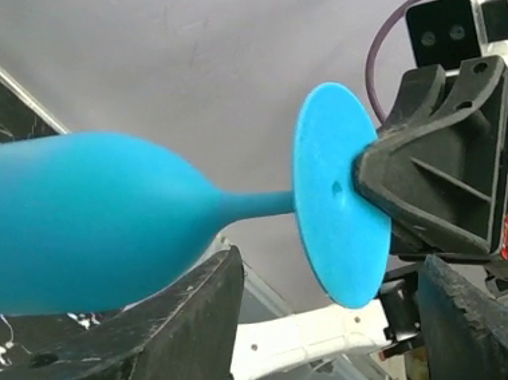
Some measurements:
Query: What is the projected distance from the fingertips to the thin blue foot disc @ [345, 230] along the approach direction? (in cm)
Result: 1.7
Query: Where is the thin blue foot disc @ [345, 230] left-right relative to the gripper fingers, and how far? (in cm)
Result: 0.5 to the right
